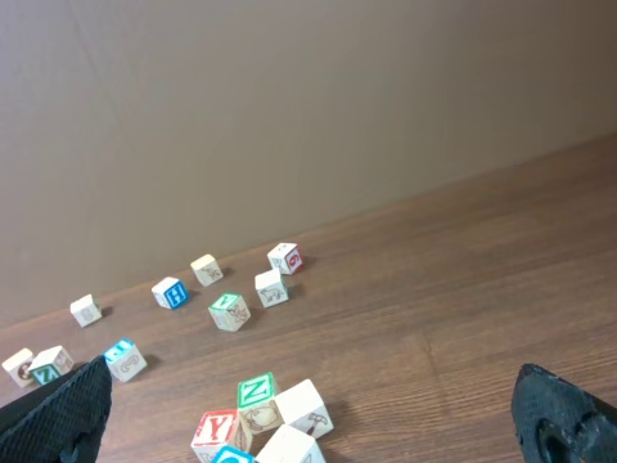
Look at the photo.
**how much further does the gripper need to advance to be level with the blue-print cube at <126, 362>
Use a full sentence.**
Only counting the approach direction, the blue-print cube at <126, 362> is forward of the fingertip plane by 27.0cm.

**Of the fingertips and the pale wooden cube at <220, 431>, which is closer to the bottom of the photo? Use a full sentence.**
The pale wooden cube at <220, 431> is closer to the bottom edge than the fingertips.

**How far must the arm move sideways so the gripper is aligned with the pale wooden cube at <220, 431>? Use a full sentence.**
Seen from the wrist camera, the pale wooden cube at <220, 431> is offset from the fingertips by 6.8cm to the left.

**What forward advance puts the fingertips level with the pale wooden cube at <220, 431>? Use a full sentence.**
Looking down the gripper's axis, the fingertips are behind the pale wooden cube at <220, 431> by 14.3cm.

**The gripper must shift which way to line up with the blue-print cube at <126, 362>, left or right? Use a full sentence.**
With the gripper as reference, the blue-print cube at <126, 362> sits to the left.

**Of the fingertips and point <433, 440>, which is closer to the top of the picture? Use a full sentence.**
The fingertips are nearer the top of the picture than point <433, 440>.

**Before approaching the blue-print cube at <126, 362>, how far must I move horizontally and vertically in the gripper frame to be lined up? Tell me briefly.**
It's 19.9cm to the left and 23.8cm down.

